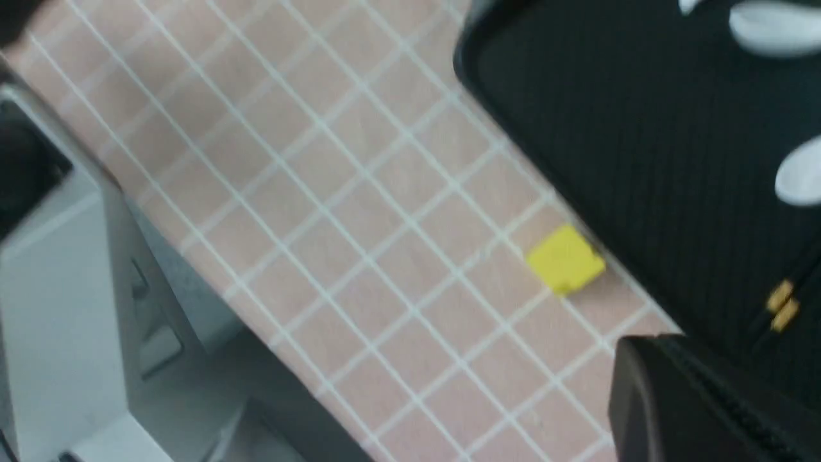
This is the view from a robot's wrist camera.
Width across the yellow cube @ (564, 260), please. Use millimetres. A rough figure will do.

36mm.

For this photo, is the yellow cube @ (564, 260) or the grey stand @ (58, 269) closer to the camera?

The yellow cube.

